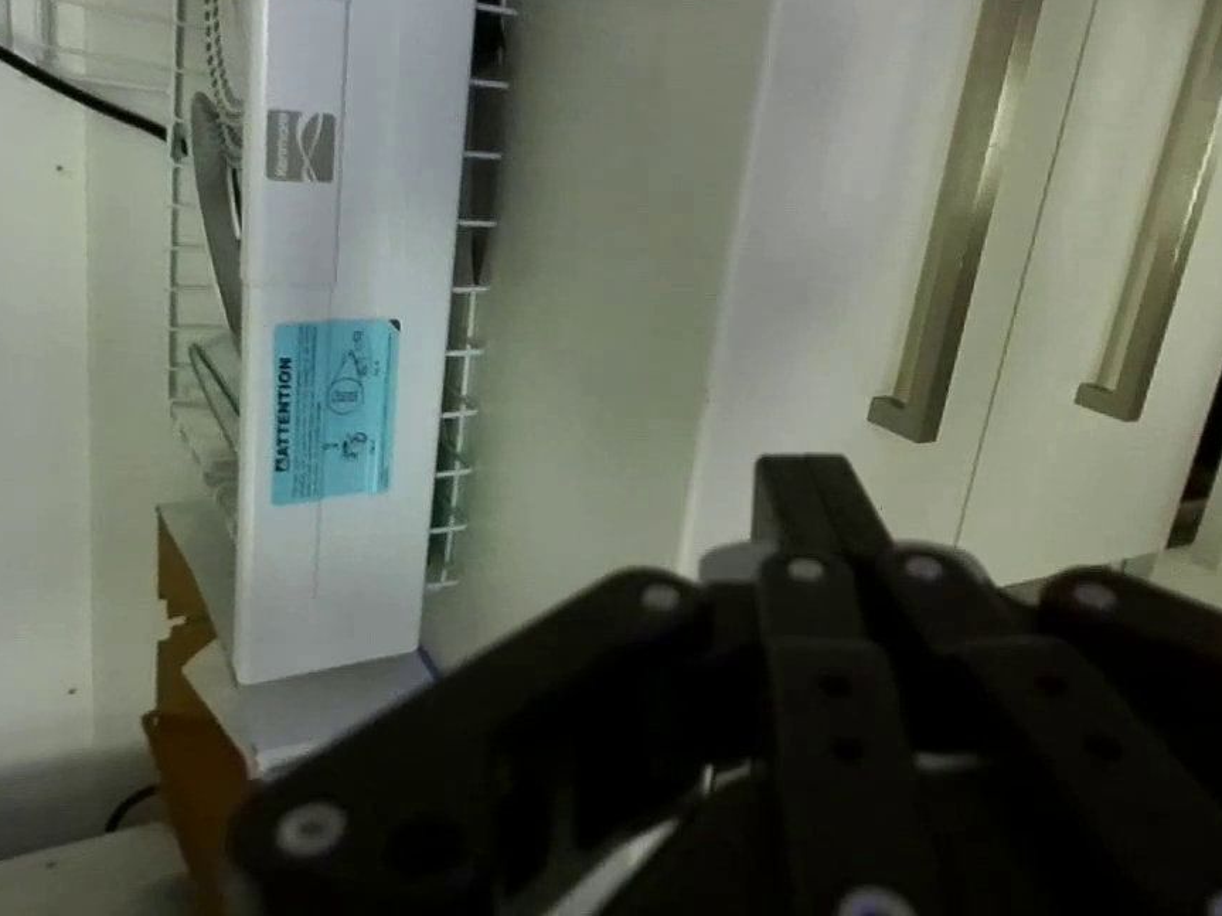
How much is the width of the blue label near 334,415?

6.1 centimeters.

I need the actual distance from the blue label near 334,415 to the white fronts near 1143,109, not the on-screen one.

43.0 centimeters.

